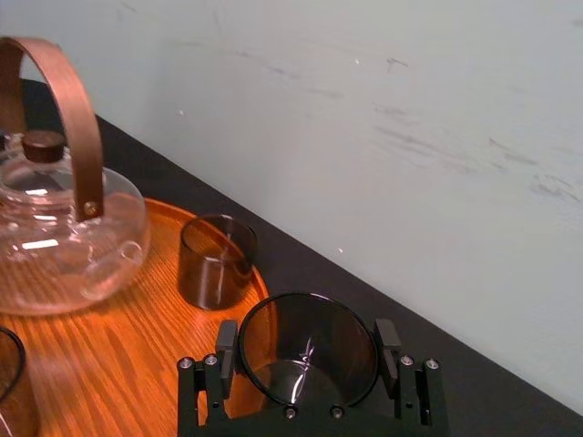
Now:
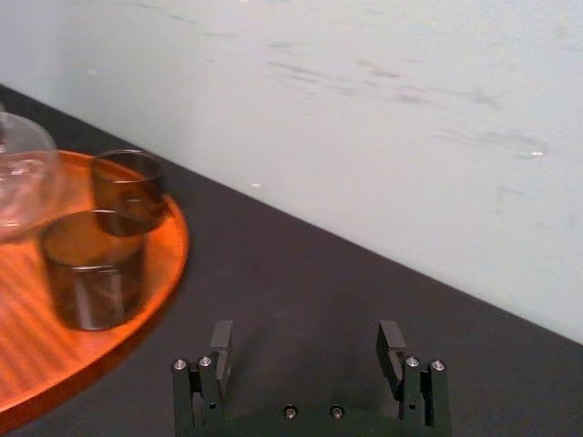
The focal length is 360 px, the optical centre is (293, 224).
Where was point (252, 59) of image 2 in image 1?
[357, 122]
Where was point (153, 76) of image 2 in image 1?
[244, 124]
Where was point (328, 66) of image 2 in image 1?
[447, 140]
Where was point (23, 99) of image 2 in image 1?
[112, 130]
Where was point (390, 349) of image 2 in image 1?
on the gripper
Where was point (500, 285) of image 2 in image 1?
out of view
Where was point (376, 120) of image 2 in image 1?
[498, 207]
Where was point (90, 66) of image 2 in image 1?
[181, 106]
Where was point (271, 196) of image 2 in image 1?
[356, 264]
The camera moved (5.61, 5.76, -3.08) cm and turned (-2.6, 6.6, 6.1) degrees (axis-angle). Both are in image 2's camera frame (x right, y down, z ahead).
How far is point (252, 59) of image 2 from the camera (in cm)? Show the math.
Same point in image 1: (357, 122)
Lens distortion: small
With the camera's turn undone = (357, 122) rotated by (2.6, -6.6, -6.1) degrees = (304, 101)
Parallax in x = 304 - 252 = 52 px
Pixels from centre = 304 - 293 = 11 px
Depth = (focal length × move right - pixels from centre × move ahead) / parallax = (360 × 5.61 - 11 × (-3.08)) / 52 = (2019.6 - (-33.88)) / 52 = 2053.48 / 52 = 39.5 cm
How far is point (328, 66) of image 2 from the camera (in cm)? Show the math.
Same point in image 1: (447, 140)
Lens distortion: small
With the camera's turn undone = (447, 140) rotated by (2.6, -6.6, -6.1) degrees = (391, 113)
Parallax in x = 391 - 328 = 63 px
Pixels from centre = 391 - 293 = 98 px
Depth = (focal length × move right - pixels from centre × move ahead) / parallax = (360 × 5.61 - 98 × (-3.08)) / 63 = (2019.6 - (-301.84)) / 63 = 2321.44 / 63 = 36.8 cm
